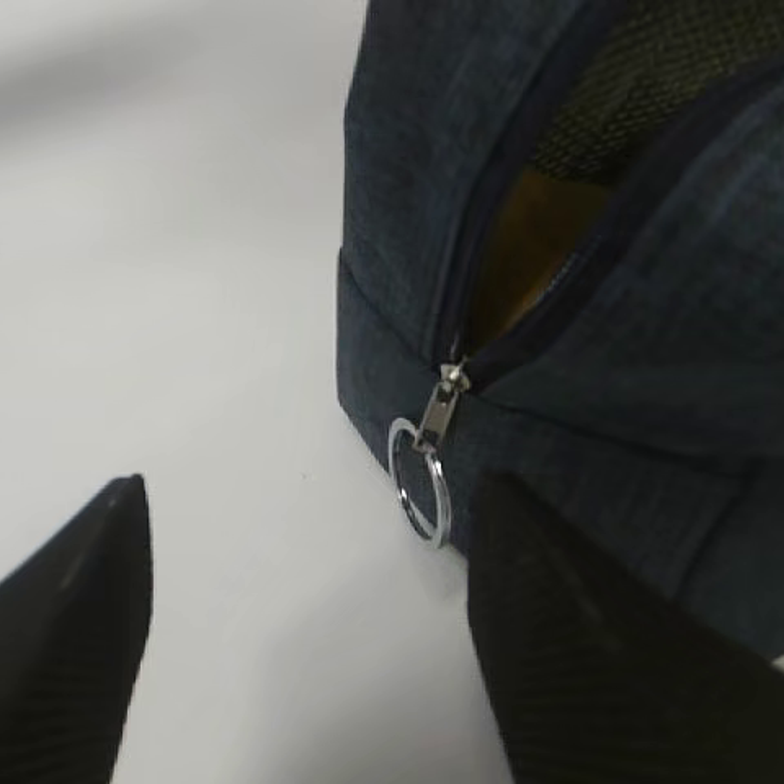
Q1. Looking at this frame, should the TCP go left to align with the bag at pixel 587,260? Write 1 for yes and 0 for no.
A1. 0

